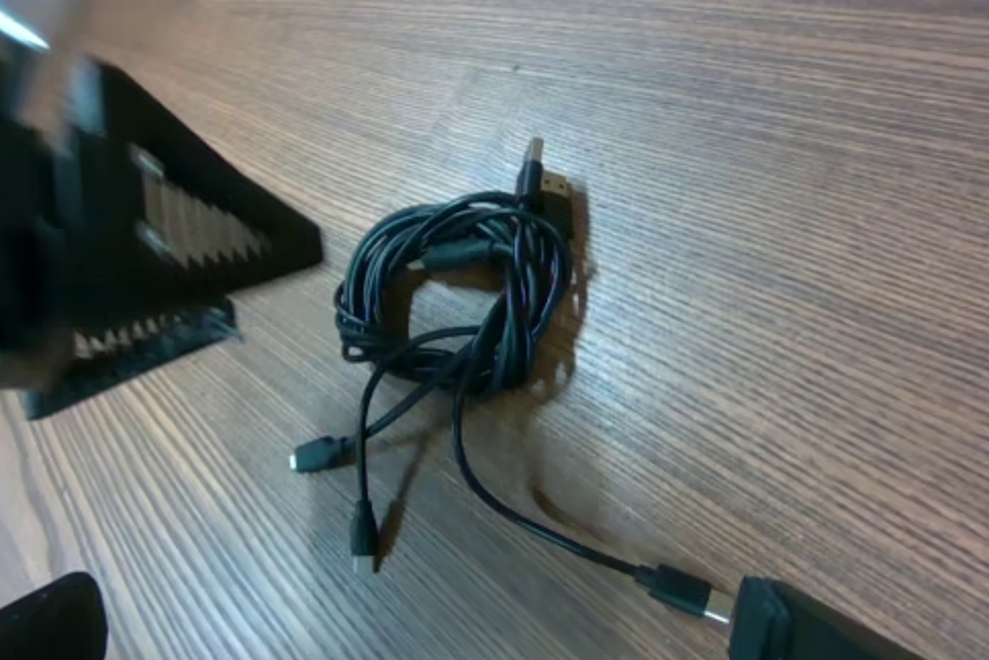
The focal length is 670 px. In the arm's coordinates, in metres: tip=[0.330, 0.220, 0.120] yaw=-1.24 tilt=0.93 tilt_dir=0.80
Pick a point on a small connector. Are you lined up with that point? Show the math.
Small connector: pixel (323, 452)
Going straight down, the gripper lands at: (652, 617)
Offset right in the image ≈ -0.130 m
Offset up in the image ≈ 0.066 m
Image right, in the arm's axes = (cos(yaw), sin(yaw)) = (cos(-1.24), sin(-1.24)) = (0.325, -0.946)
Image up, in the arm's axes = (-sin(yaw), cos(yaw)) = (0.946, 0.325)
Move = offset right × image right + offset up × image up = -0.130 × (0.325, -0.946) + 0.066 × (0.946, 0.325) = (0.020, 0.144) m
Target = tip + move = (0.330, 0.220) + (0.020, 0.144) = (0.350, 0.364) m
Length of the move = √(0.020² + 0.144²) = 0.145 m
Lined up (within 0.02 m)? 0.145 ≥ 0.02, so no
